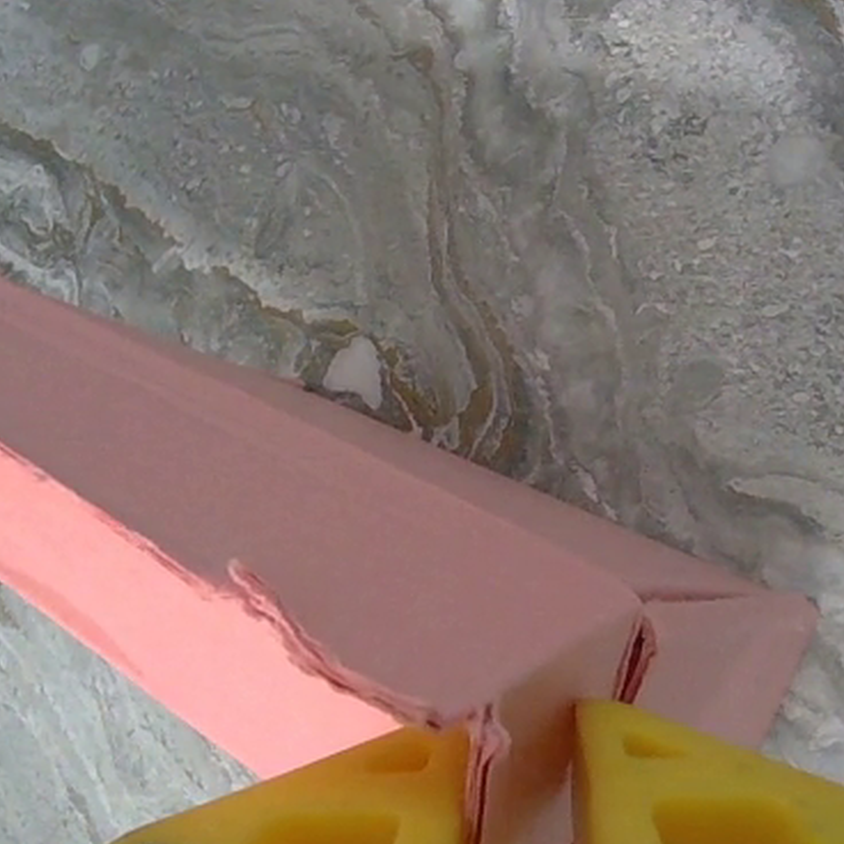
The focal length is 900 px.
Q: How deep is the paper box located at column 310, row 526 relative to the fingertips, in the gripper's pointing direction?
A: 1.3 cm
Q: Determine whether the gripper is lined up with the paper box located at column 310, row 526 to a tolerance of 5 cm. True or false?
A: true
